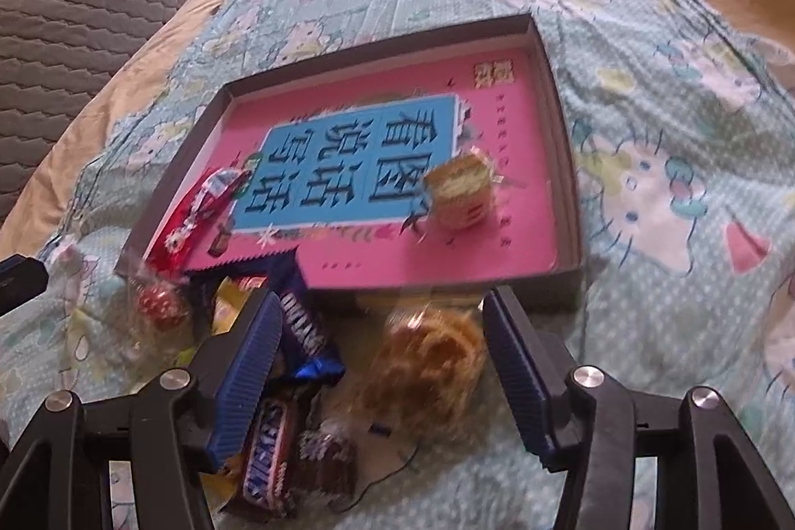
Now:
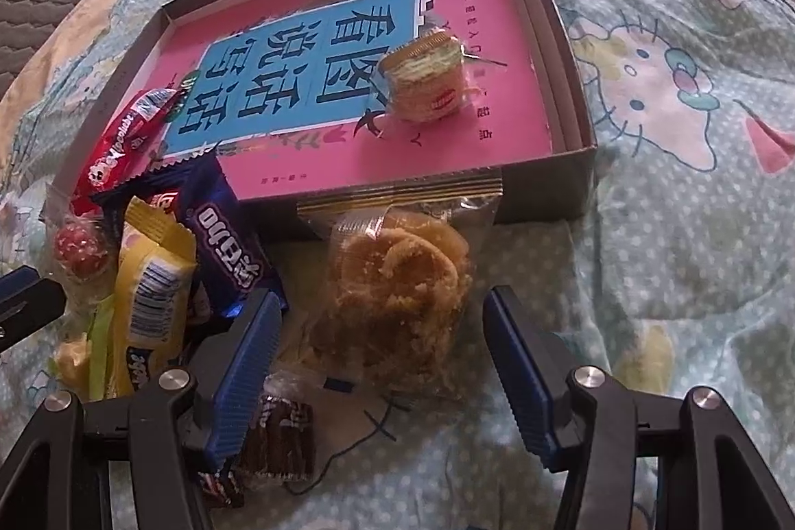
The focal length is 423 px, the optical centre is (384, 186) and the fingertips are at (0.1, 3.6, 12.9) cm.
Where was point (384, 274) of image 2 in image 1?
[420, 354]
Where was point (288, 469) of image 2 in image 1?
[335, 491]
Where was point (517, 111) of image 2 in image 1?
[532, 222]
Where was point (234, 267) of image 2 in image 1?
[305, 338]
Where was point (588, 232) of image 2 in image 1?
[578, 325]
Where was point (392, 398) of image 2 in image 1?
[419, 442]
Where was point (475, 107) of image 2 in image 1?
[499, 217]
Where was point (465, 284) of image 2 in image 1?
[480, 362]
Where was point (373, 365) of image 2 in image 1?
[408, 417]
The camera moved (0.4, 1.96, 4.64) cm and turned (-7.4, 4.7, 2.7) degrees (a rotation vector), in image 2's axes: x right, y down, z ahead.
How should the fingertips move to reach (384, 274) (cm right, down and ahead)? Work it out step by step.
Same point in image 1: (420, 354)
Lens distortion: too large to triangulate
Depth by eye: about 11.6 cm
Right of the camera = (x - centre x) * depth / focal length = (384 - 384) * 11.6 / 423 = 0.0 cm
Down from the camera = (y - centre y) * depth / focal length = (274 - 186) * 11.6 / 423 = 2.4 cm
Offset = (right, down, depth) - fingertips = (0.0, 2.4, 11.6) - (0.1, 3.6, 12.9) = (-0.1, -1.2, -1.3) cm
Between the fingers? maybe
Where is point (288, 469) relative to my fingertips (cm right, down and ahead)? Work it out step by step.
Same point in image 1: (335, 491)
Lens distortion: too large to triangulate
Depth by eye: about 11.0 cm
Right of the camera: about -3.1 cm
Down from the camera: about 9.0 cm
Offset = (right, down, depth) - fingertips = (-3.1, 9.0, 11.0) - (0.1, 3.6, 12.9) = (-3.2, 5.4, -1.9) cm
Between the fingers? no
